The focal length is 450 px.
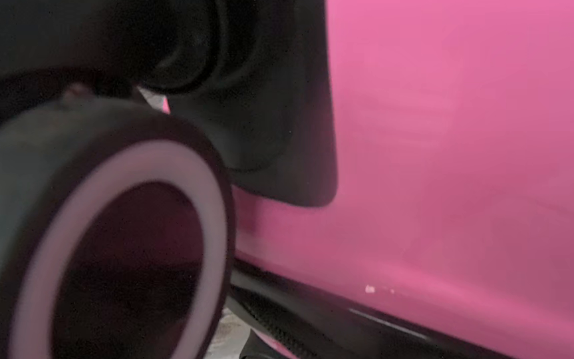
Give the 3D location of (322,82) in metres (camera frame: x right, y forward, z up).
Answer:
(0.006, 0.077, 0.015)

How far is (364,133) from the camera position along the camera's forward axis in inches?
3.01

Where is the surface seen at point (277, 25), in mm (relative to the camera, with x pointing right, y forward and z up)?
(-1, 79, 24)

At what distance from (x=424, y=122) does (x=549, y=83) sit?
0.018 m

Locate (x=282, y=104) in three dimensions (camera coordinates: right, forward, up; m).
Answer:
(0.000, 0.085, 0.013)

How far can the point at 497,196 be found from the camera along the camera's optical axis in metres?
0.068

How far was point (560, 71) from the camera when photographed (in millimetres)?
57

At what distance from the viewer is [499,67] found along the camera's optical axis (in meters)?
0.061

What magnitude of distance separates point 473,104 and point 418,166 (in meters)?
0.013

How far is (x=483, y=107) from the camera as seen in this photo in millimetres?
63

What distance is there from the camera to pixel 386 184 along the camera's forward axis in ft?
0.258

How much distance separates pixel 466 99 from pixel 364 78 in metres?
0.016

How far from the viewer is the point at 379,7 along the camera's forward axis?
6.7cm

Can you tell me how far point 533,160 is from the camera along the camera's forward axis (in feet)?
0.205

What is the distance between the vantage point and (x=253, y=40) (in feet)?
0.270
